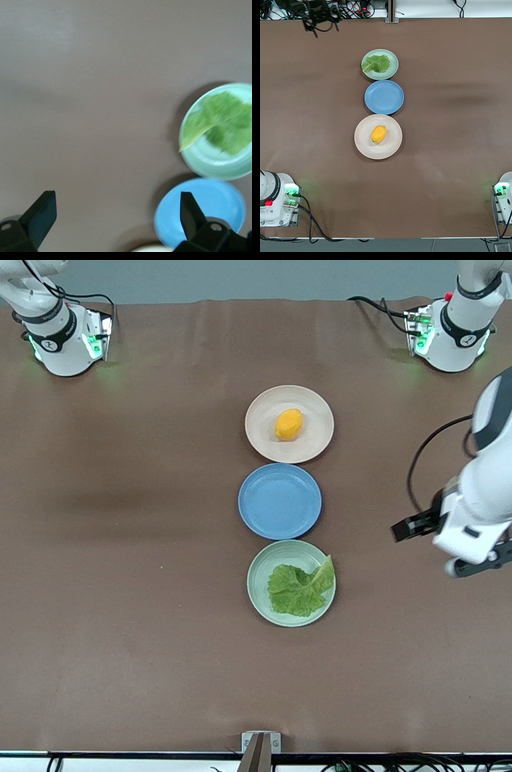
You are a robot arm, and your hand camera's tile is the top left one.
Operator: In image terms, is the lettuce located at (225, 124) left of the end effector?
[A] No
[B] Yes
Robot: [A] No
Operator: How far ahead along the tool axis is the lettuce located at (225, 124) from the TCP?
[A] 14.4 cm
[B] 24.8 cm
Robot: [B] 24.8 cm
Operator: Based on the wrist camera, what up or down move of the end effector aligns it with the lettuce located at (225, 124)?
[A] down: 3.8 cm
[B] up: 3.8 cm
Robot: [B] up: 3.8 cm
